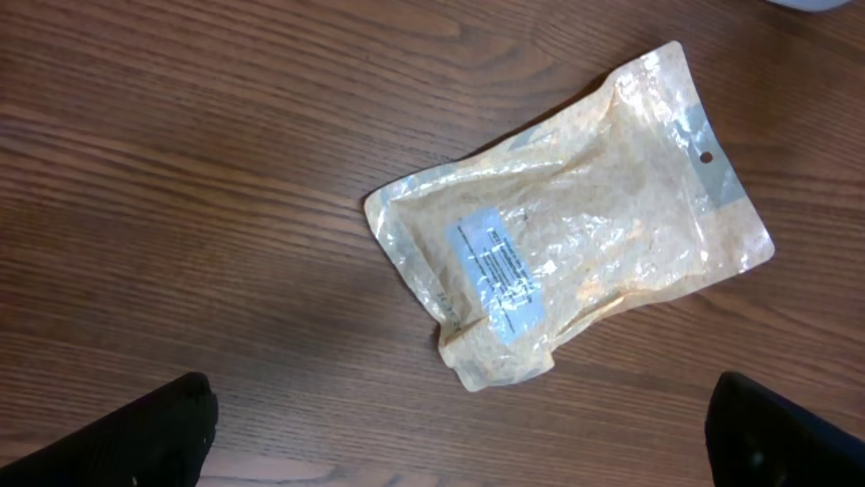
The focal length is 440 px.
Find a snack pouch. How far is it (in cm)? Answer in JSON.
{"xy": [560, 230], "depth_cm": 26.1}
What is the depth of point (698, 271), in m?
0.28
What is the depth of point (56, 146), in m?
0.23
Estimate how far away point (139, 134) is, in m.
0.24
